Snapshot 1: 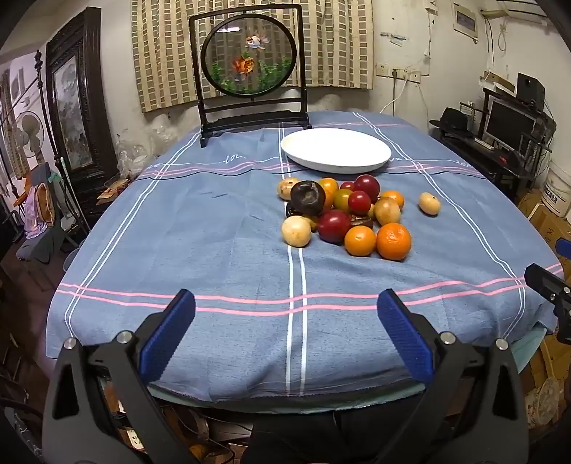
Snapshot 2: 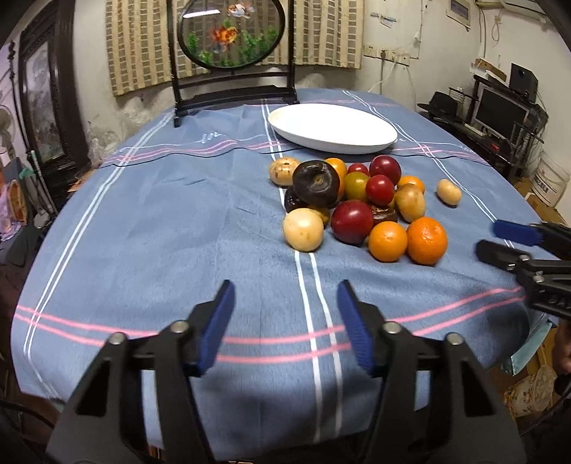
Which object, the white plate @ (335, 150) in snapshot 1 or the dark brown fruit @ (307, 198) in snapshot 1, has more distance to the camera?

the white plate

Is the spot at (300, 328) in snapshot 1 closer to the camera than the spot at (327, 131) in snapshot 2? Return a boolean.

true

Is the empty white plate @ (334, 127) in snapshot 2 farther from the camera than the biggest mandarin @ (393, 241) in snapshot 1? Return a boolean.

true

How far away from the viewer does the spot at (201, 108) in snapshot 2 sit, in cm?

58.7cm

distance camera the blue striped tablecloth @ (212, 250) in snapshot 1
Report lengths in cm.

28.2cm

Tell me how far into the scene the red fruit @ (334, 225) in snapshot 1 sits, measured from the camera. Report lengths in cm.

26.7cm

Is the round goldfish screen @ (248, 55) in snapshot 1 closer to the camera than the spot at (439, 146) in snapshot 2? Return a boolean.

false

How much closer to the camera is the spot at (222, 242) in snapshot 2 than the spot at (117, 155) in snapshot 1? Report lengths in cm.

104.2cm

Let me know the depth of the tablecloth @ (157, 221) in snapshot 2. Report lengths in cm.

23.5cm

